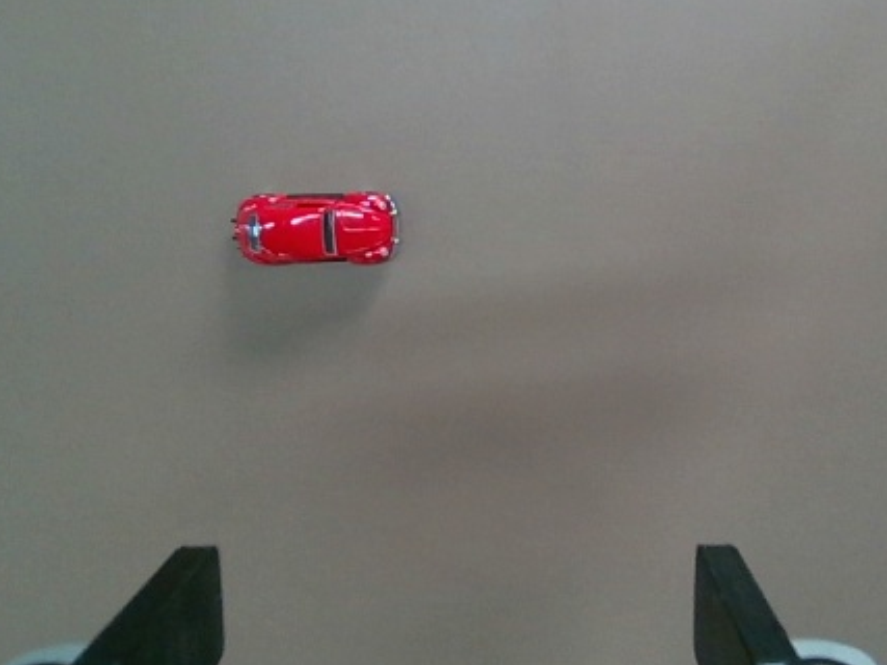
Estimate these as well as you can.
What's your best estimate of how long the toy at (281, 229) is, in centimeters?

around 10.3 cm

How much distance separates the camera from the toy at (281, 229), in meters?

It's about 0.504 m away.

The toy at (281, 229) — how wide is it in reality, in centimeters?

Maybe 4.3 cm.

